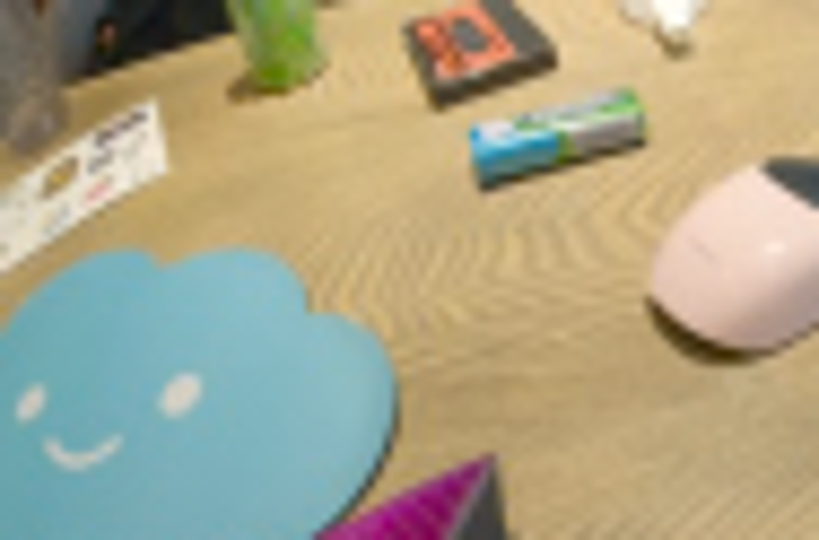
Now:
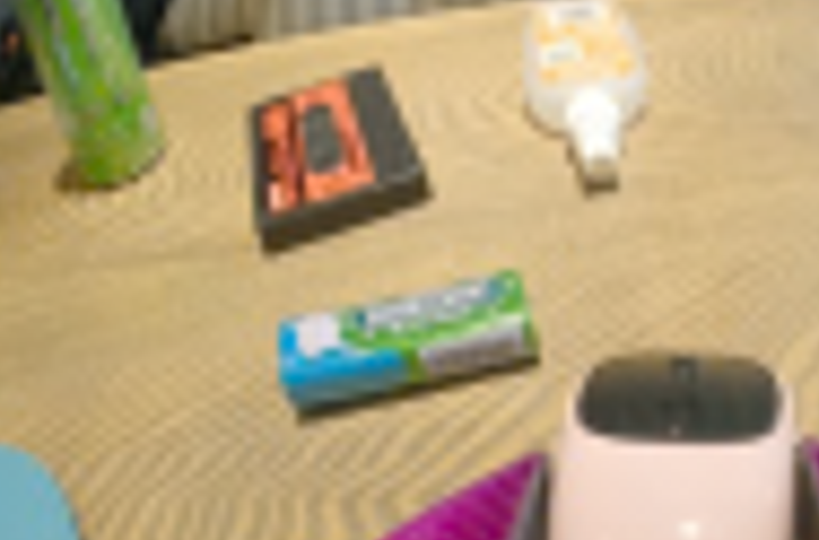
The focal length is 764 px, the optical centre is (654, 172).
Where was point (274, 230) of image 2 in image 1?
[442, 92]
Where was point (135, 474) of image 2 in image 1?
[348, 242]
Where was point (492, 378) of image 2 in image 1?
[613, 155]
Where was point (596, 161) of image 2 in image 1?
[678, 31]
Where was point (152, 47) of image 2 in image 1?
hidden
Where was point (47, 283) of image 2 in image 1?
[240, 153]
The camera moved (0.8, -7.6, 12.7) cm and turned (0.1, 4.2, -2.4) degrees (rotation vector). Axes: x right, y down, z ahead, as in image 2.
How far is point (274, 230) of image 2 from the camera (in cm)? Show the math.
In image 1: (442, 92)
Lens distortion: too large to triangulate
Depth by eye ~ 28.8 cm
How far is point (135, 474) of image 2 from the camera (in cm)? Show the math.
In image 1: (348, 242)
Lens distortion: too large to triangulate
Depth by eye ~ 19.7 cm
